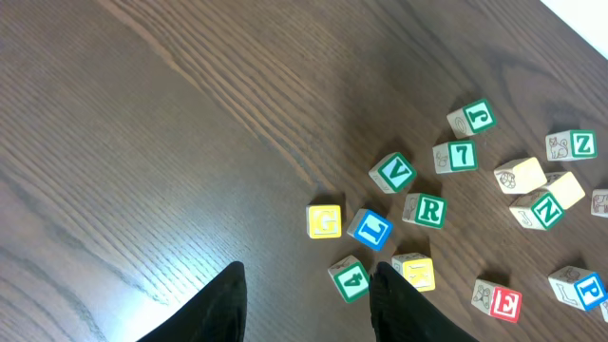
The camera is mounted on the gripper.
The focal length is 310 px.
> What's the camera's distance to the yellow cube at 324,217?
29.1 centimetres.
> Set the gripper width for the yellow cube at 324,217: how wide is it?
3.1 centimetres.
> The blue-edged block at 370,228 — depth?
29.4 centimetres.
